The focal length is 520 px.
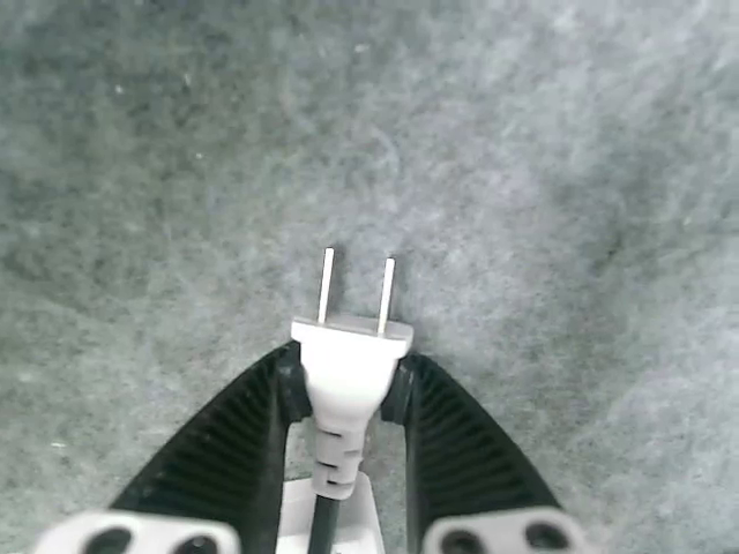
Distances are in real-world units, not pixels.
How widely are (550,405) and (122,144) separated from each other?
0.362 ft

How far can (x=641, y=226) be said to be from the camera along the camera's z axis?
0.360ft

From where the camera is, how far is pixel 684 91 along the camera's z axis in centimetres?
9.9

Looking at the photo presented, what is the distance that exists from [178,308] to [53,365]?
3.3cm

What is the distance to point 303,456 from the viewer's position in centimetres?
13.4

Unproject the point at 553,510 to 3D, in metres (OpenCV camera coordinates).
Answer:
(0.026, 0.034, 0.078)

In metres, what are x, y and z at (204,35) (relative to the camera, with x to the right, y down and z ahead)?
(-0.031, -0.043, 0.092)

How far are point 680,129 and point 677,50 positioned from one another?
15mm

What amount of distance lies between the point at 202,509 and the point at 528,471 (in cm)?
5.3

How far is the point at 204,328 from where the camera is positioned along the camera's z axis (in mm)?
116

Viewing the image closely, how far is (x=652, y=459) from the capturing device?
13.6 cm

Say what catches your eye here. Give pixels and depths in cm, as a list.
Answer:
- white two-prong plug [349, 342]: 11.2 cm

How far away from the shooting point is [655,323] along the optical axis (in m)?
0.120

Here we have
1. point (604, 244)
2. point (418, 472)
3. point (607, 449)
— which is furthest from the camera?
point (607, 449)

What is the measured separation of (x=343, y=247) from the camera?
0.358 feet

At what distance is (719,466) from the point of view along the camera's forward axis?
0.138 metres

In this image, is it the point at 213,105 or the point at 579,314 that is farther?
the point at 579,314

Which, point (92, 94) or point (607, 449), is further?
point (607, 449)
